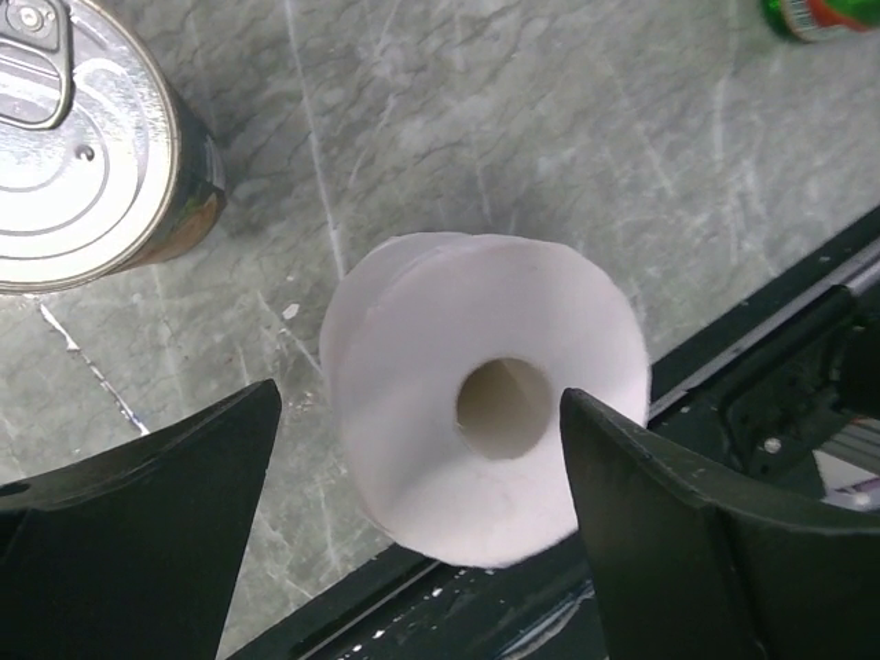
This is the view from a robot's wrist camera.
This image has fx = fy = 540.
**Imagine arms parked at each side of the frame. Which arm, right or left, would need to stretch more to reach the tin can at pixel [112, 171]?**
Right.

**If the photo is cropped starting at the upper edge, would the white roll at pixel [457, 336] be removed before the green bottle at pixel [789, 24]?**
No.

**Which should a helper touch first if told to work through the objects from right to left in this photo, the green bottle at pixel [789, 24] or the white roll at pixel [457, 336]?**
The green bottle.

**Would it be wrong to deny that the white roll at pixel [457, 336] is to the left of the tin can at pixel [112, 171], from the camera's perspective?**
No.

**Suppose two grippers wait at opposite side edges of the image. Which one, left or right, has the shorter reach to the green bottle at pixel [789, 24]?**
Right.

